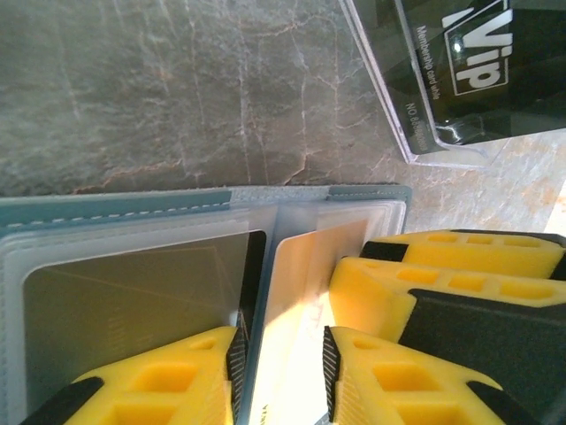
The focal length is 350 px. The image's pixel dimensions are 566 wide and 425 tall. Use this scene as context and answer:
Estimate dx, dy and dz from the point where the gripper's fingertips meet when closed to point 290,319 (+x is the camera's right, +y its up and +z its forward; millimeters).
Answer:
(2, 2, 15)

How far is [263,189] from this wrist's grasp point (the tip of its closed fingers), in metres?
0.042

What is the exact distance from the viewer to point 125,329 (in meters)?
0.070

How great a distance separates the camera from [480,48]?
10.0 centimetres

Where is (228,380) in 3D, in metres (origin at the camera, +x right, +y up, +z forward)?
(-0.011, -0.036, 0.075)

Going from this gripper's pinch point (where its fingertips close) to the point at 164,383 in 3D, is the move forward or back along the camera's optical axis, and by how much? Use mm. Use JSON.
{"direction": "back", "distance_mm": 22}

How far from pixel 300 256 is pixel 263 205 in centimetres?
2.0

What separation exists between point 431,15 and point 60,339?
117 mm

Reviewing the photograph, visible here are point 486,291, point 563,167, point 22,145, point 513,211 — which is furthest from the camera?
point 563,167

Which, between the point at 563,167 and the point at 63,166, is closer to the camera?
the point at 63,166

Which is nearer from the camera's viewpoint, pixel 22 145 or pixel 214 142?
pixel 22 145

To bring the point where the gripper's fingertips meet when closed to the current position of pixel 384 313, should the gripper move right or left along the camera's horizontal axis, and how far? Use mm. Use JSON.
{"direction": "right", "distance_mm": 25}

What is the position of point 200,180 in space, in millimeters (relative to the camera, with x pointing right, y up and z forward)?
(-19, 8, 84)

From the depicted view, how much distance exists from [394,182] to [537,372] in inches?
3.68

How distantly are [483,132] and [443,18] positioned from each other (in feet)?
0.168

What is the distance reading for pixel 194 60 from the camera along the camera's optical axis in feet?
0.240

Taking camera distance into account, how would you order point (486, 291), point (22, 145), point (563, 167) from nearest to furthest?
point (22, 145) < point (486, 291) < point (563, 167)

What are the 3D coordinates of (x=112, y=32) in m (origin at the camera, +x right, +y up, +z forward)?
(-0.030, 0.032, 0.061)

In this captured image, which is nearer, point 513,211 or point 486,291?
point 486,291

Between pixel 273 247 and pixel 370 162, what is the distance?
0.058 m

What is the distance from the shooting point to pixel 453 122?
12.7cm

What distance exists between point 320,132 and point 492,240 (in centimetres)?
7.3

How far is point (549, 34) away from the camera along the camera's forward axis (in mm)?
94

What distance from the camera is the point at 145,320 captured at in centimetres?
7.3

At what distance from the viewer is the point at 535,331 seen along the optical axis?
6.8 cm

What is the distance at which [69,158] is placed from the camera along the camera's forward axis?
63 mm

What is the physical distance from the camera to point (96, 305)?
6.5 centimetres
